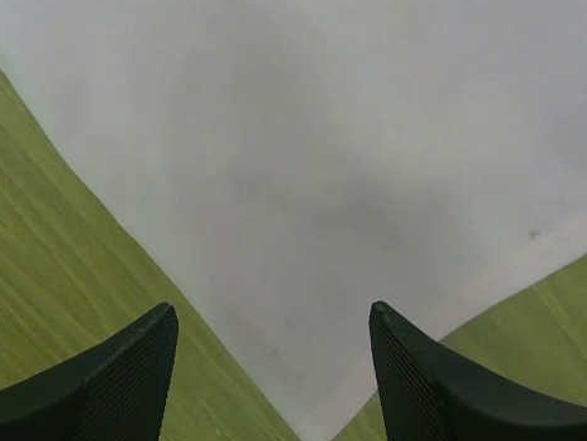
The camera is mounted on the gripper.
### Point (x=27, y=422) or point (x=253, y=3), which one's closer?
It's point (x=27, y=422).

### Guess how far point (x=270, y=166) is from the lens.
20.2 centimetres, roughly.

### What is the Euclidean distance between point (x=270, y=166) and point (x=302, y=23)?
Roughly 5.5 centimetres.

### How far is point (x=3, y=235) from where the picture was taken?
Estimated at 21.7 centimetres.

